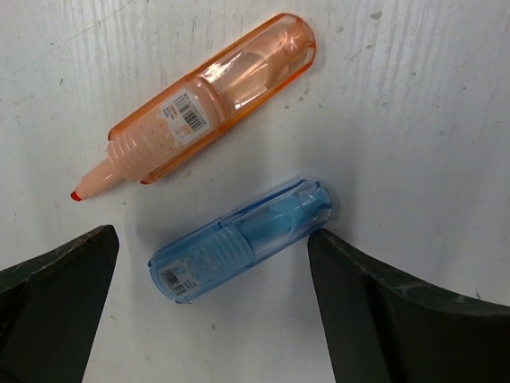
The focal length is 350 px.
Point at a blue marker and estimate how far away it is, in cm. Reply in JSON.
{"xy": [211, 255], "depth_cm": 14.7}
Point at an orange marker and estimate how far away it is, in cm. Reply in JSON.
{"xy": [186, 117], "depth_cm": 12.6}
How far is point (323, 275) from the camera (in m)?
0.13
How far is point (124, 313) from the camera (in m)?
0.18
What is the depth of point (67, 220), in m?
0.17
